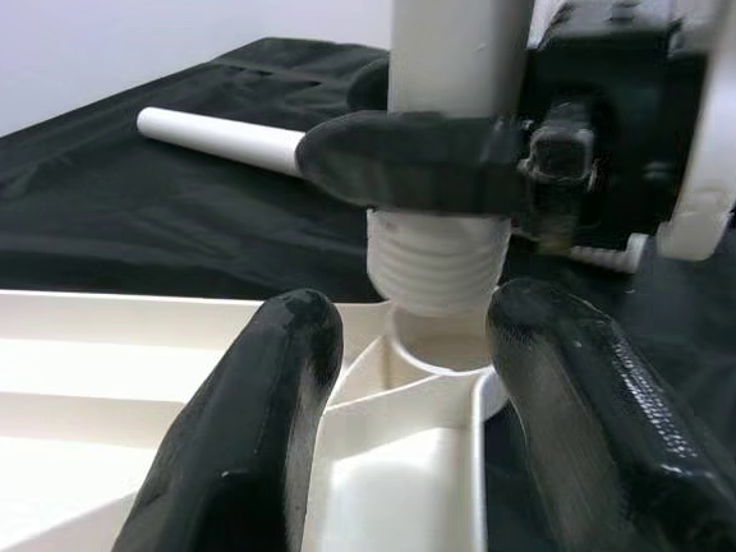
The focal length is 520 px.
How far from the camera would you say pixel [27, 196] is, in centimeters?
About 40 centimeters.
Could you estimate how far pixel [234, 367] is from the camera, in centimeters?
About 7 centimeters.
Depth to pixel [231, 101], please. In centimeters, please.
About 52 centimeters.
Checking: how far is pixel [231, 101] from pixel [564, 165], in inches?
About 19 inches.
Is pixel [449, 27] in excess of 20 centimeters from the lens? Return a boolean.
False
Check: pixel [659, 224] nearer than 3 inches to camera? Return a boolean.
False
